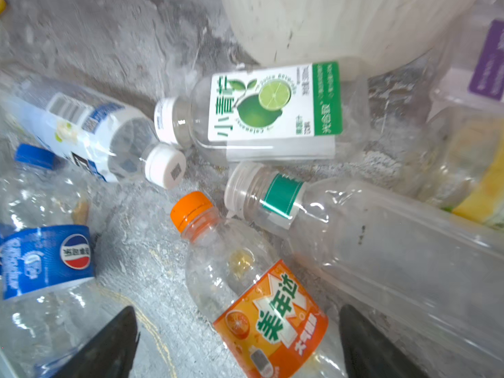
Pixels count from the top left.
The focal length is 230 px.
In gripper-forward terms, how far away is the orange cap from the tips? Use centimetres. Just the number.
7.5

So is the orange cap left of the fingers, or right of them?
left

on the wrist cam picture how far up or down is the orange cap from where the fingers aim
Use centimetres. Just the number. Positive means down.
-0.8

